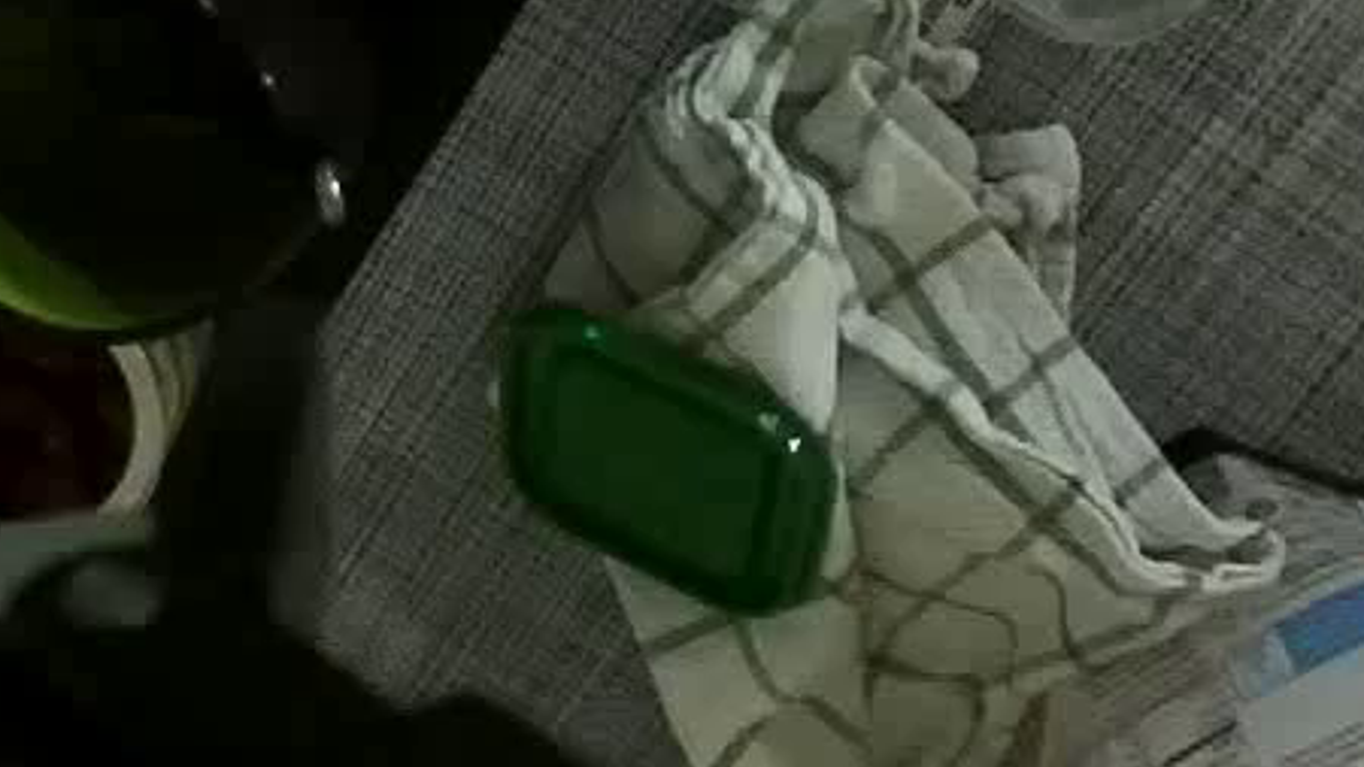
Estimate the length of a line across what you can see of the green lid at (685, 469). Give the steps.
Real size ≈ 8.7 cm
Opposite edges: (504, 387), (829, 536)
Size in pixels = √((829 - 504)² + (536 - 387)²) = 358 px
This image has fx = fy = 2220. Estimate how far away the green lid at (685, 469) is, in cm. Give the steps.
Depth = focal length × real size / size in pixels = 2220 × 8.7 / 358 = 53.9 cm
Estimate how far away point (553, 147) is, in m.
0.564
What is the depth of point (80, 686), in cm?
10.8
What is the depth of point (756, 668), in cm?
56.5
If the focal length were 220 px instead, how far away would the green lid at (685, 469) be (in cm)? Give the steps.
Depth = focal length × real size / size in pixels = 220 × 8.7 / 358 = 5.3 cm
